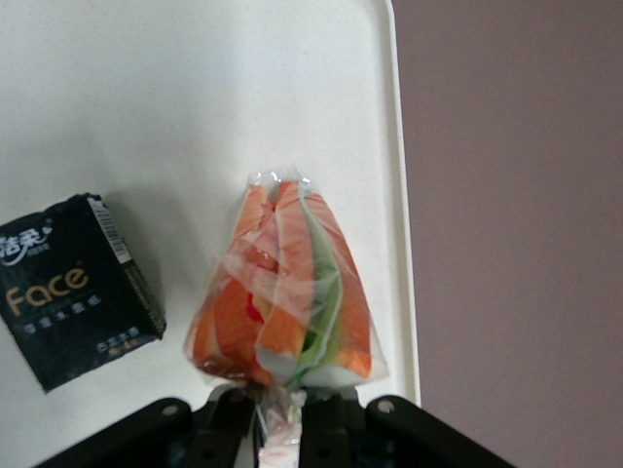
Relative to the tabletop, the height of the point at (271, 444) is 89 millimetres.
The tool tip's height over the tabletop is 58 millimetres.
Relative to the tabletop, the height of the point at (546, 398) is 0 millimetres.
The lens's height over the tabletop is 207 millimetres.
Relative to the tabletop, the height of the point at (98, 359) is 29 millimetres.
